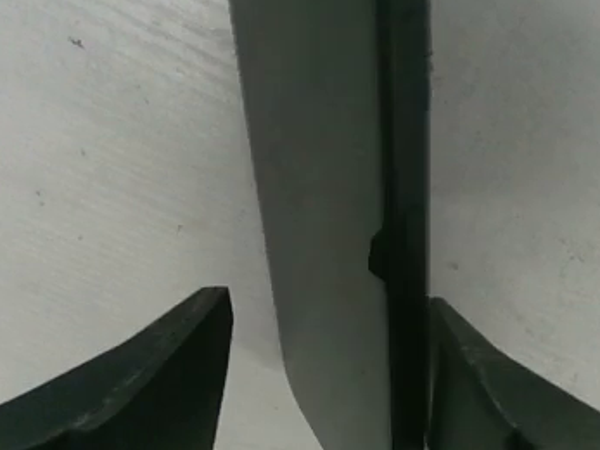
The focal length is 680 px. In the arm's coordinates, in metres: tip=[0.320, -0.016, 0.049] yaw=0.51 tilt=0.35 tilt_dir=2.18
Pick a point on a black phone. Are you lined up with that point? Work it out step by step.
Black phone: pixel (322, 66)
Going straight down, the gripper lands at: (321, 307)
Offset right in the picture ≈ 0.002 m
Offset up in the picture ≈ 0.057 m
Picture right, in the arm's axes = (cos(yaw), sin(yaw)) = (cos(0.51), sin(0.51)) = (0.873, 0.488)
Picture up, in the arm's axes = (-sin(yaw), cos(yaw)) = (-0.488, 0.873)
Move = offset right * picture right + offset up * picture up = 0.002 * (0.873, 0.488) + 0.057 * (-0.488, 0.873) = (-0.026, 0.051) m
New position = tip + move = (0.320, -0.016) + (-0.026, 0.051) = (0.294, 0.035) m
Distance to move = sqrt((-0.026)^2 + 0.051^2) = 0.057 m
Lined up (within 0.02 m)? 0.057 >= 0.02, so no
